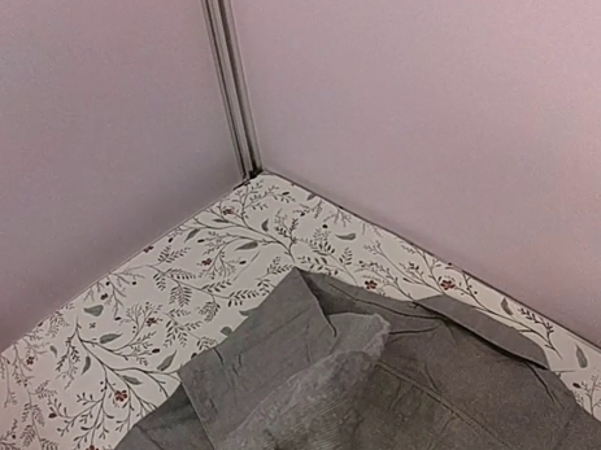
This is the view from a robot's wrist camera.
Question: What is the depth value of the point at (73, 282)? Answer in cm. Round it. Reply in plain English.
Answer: The estimated depth of the point at (73, 282) from the camera is 62 centimeters.

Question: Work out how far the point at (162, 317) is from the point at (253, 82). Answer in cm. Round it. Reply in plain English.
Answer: Measured point to point, the point at (162, 317) and the point at (253, 82) are 37 centimeters apart.

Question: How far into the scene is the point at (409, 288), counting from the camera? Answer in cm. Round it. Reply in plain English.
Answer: The camera is separated from the point at (409, 288) by 51 centimeters.

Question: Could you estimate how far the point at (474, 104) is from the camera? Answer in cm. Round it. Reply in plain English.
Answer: The z-distance from the camera to the point at (474, 104) is 40 centimeters.

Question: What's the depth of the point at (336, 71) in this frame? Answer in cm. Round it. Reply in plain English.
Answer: In this image, the depth of the point at (336, 71) is roughly 52 centimeters.

